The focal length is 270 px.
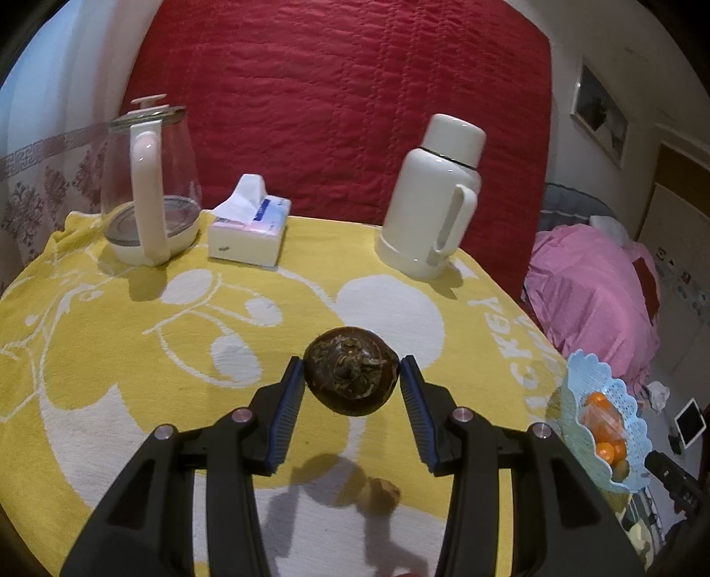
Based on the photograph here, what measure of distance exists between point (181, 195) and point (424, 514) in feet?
1.349

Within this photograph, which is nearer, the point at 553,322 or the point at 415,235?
the point at 415,235

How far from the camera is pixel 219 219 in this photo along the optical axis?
30.1 centimetres

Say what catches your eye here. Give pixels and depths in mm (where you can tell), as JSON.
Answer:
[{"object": "red quilt", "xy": [337, 98], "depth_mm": 694}, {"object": "glass kettle", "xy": [149, 187]}, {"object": "dark brown round fruit", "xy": [351, 376], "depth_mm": 107}, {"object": "tissue box", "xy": [249, 229], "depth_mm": 304}, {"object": "small brownish fruit", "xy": [380, 494], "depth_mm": 153}, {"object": "white thermos", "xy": [437, 200], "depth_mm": 340}]

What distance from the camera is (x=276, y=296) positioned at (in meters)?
0.288

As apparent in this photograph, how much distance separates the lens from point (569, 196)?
1.234 meters

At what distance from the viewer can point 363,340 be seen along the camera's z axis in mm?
118

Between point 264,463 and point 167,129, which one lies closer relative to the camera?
point 264,463

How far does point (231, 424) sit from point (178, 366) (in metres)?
0.162

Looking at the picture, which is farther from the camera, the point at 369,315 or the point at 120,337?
the point at 369,315

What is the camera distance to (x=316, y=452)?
0.171 meters

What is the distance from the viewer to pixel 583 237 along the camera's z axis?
111.2cm

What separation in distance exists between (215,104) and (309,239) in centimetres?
62.9

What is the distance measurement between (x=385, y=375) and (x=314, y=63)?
92.2 cm

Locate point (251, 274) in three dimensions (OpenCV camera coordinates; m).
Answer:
(-0.121, -0.023, 0.313)

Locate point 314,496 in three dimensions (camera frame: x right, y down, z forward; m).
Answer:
(-0.025, 0.135, 0.143)

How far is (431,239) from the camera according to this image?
373 mm

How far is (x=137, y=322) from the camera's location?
203mm
